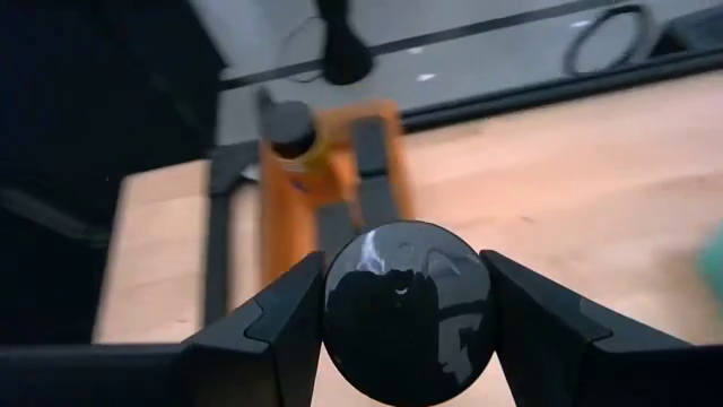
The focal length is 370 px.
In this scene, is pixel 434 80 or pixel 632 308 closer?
pixel 632 308

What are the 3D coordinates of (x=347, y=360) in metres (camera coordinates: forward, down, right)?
(0.086, 0.036, -0.004)

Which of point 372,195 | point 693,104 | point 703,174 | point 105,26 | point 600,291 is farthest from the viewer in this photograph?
point 105,26

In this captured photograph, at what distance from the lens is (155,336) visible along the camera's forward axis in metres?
0.333

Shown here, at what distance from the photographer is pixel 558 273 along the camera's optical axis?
0.315 meters

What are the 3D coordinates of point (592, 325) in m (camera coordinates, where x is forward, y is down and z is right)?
(0.063, 0.020, 0.040)

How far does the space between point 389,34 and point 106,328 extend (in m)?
1.666

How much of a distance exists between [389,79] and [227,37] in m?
0.907

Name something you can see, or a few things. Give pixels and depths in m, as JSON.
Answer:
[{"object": "black jar", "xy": [407, 296], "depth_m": 0.087}]

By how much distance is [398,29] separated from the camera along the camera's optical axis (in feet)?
5.567

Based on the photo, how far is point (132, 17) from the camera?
1056mm

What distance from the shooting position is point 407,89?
153.3 cm

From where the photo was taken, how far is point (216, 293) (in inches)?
12.90

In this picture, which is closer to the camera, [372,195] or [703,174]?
[372,195]

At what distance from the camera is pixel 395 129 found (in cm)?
33.3

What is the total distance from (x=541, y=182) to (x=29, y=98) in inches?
38.71

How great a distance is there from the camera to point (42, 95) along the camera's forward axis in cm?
78.6

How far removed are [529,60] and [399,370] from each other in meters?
1.702
